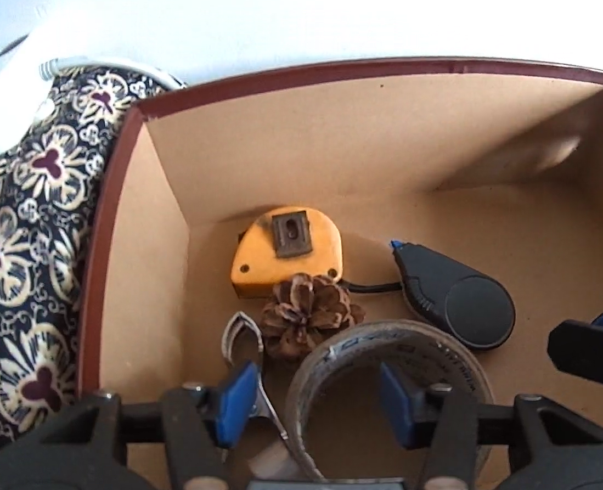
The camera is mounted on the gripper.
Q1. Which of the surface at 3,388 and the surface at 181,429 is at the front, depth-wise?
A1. surface at 181,429

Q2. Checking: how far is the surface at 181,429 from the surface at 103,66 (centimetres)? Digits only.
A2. 20.3

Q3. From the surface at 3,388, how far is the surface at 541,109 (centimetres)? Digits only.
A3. 31.5

